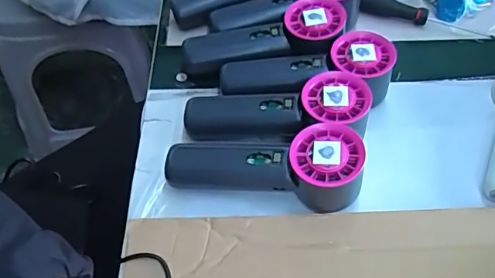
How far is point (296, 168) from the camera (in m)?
0.36
